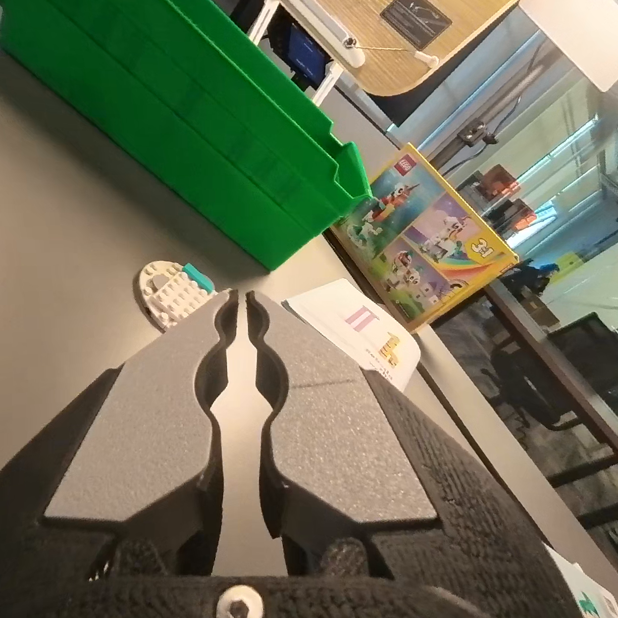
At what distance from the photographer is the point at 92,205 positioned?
234 mm

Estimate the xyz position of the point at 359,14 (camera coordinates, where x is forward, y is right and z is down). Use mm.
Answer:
(496, 50, -331)

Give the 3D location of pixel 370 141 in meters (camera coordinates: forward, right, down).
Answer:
(4.411, 0.569, -1.689)

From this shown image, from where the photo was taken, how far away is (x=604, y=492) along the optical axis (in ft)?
13.93

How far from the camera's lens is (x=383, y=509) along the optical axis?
67 mm

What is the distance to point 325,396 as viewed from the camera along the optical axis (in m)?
0.09

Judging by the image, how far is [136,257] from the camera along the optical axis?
23.3 cm

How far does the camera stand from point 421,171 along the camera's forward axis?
53.4cm

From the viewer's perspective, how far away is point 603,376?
111.26 inches

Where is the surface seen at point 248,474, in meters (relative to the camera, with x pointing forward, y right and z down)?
(0.191, -0.031, 0.081)

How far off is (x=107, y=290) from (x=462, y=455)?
18.3 cm

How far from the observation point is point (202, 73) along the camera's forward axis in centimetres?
27.0

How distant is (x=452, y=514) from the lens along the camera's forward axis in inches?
2.68
